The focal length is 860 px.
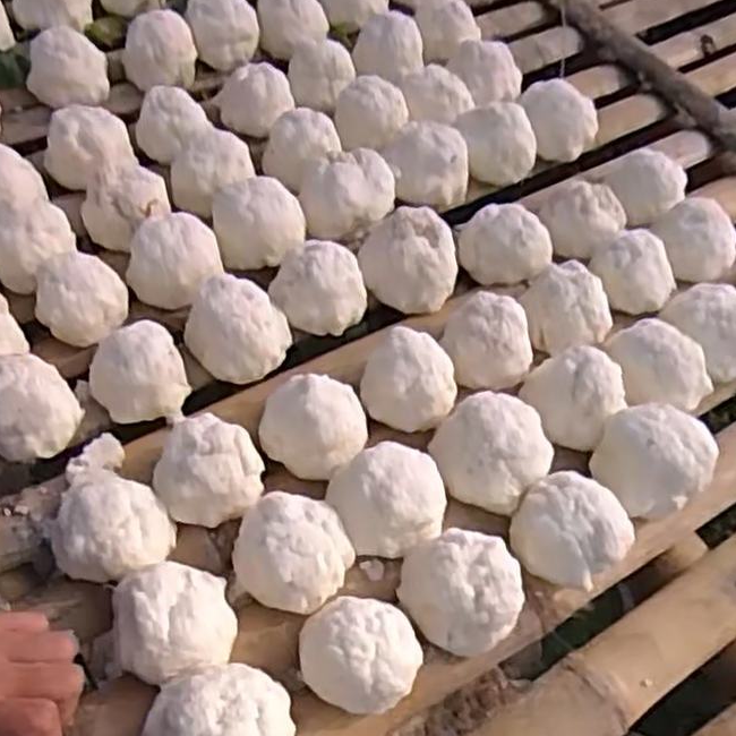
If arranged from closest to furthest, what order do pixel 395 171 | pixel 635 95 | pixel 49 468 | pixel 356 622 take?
pixel 356 622, pixel 49 468, pixel 395 171, pixel 635 95

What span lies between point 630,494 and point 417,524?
0.16 m

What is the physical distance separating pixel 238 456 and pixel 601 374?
0.27 m

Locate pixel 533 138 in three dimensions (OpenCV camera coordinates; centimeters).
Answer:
(14.3, -20.0, 80.9)

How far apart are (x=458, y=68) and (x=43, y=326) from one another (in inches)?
18.61

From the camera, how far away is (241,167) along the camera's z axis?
69.9 cm

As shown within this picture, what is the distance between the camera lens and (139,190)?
0.66 metres

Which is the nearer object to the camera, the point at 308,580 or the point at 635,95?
the point at 308,580

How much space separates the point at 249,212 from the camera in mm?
660

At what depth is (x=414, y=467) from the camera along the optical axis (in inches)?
22.32

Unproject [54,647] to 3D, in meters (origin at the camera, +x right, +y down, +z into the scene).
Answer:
(-0.173, 0.155, 0.450)

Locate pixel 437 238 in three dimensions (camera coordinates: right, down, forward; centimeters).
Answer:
(5.2, -9.9, 69.5)

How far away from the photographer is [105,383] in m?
0.58

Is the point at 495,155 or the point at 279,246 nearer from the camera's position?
the point at 279,246

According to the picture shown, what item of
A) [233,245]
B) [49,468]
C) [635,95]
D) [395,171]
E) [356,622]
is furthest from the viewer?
[635,95]

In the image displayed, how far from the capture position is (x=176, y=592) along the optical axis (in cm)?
48.6

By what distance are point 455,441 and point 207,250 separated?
0.23 meters

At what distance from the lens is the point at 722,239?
77.6cm

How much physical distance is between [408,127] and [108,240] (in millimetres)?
277

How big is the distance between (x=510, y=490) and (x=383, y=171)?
29.1cm

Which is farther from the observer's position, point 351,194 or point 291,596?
point 351,194

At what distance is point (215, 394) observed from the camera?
63.4 cm

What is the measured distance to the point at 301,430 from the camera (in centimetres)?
57.8
